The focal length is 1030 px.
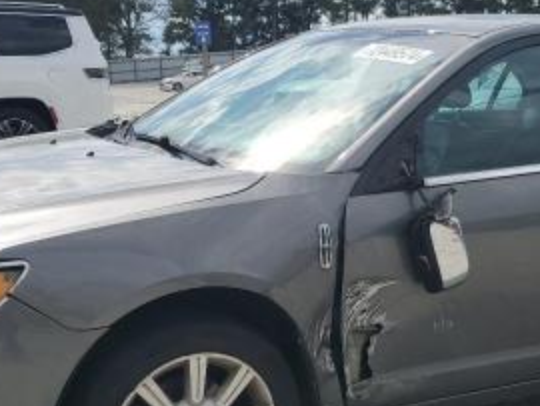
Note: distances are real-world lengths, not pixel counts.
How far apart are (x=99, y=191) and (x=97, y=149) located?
2.63 feet

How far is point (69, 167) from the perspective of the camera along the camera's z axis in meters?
3.56

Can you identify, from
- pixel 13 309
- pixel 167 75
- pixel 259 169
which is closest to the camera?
pixel 13 309

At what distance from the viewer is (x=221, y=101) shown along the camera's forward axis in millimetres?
4105

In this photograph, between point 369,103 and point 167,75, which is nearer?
point 369,103

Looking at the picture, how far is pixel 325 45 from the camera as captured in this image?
164 inches

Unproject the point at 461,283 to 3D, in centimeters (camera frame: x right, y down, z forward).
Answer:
(63, 26, 338)

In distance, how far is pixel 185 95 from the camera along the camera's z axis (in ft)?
14.8

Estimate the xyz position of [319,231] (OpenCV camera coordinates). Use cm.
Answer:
(15, 9, 317)

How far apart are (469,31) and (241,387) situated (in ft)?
5.24

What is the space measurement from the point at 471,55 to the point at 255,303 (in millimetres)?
1198

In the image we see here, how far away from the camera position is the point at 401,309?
330 cm

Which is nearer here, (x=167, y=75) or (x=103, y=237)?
(x=103, y=237)

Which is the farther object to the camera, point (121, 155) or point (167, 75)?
point (167, 75)

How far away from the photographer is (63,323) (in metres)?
2.79

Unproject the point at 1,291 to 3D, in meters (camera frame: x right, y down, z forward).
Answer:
(-0.71, 0.23, 2.75)

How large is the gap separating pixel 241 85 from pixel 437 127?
39.5 inches

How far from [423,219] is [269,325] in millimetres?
603

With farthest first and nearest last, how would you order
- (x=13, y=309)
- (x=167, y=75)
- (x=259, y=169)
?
(x=167, y=75) > (x=259, y=169) > (x=13, y=309)

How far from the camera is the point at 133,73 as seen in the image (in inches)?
2302

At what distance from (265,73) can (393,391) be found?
1461 mm

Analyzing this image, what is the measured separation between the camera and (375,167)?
130 inches

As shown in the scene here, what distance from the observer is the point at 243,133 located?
3683mm
